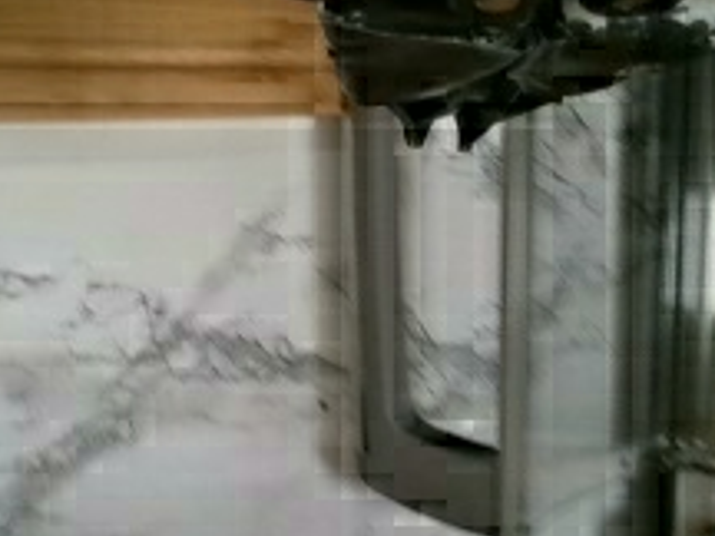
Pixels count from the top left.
In this photo, of the point at (203, 358) and the point at (54, 94), the more distant one is the point at (203, 358).
Looking through the camera, the point at (253, 511) is about 14.9 inches away.
The estimated distance from the point at (203, 358) to the point at (134, 229) is 2.1 inches.
Of the pair the point at (134, 229) and the point at (494, 239), the one farther out is the point at (494, 239).
The 3D distance between the point at (402, 481) and the point at (203, 173) comes to 5.2 inches.
By my estimate, the point at (203, 173) is 14.2 inches from the camera.
The point at (402, 481) is at a depth of 14.4 inches.
